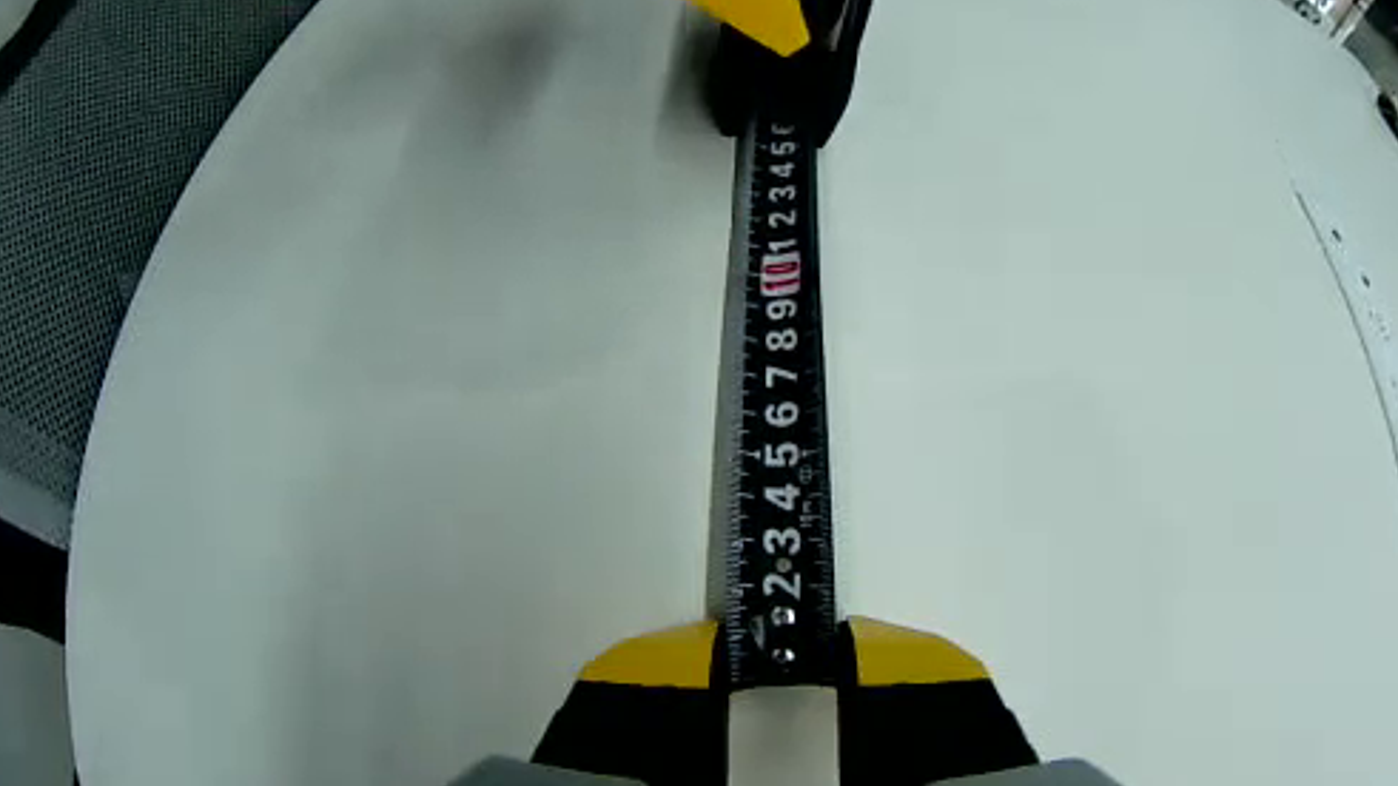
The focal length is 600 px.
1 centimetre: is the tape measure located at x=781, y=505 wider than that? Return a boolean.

true

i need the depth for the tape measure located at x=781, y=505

roughly 12.6 centimetres

